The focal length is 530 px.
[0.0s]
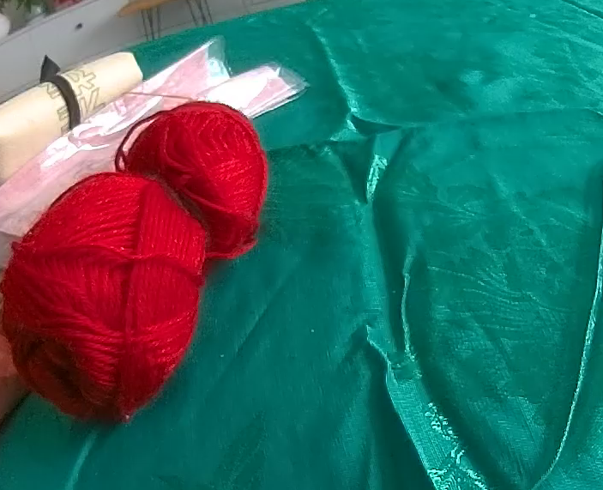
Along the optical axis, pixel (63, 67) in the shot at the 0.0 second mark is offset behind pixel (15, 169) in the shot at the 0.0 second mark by 93.3 inches.
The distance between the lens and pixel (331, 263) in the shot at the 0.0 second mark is 7.2 inches.
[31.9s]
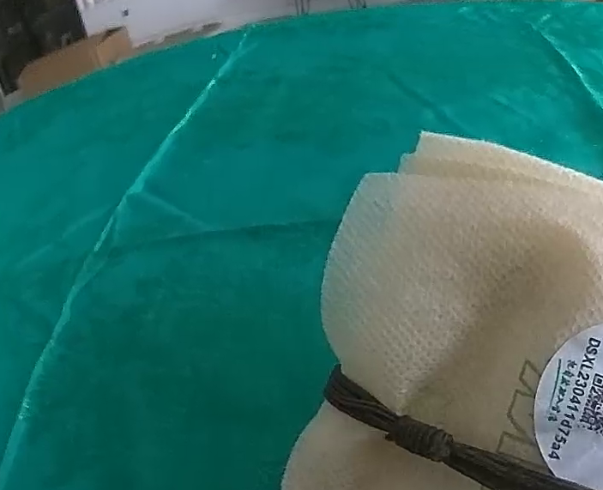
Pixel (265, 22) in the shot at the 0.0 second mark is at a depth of 18.9 inches.
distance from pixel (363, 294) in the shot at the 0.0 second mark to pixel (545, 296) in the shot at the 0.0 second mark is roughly 2.3 inches
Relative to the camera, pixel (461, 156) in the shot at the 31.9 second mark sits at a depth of 4.2 inches.
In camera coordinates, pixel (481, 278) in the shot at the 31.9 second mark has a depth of 3.6 inches.
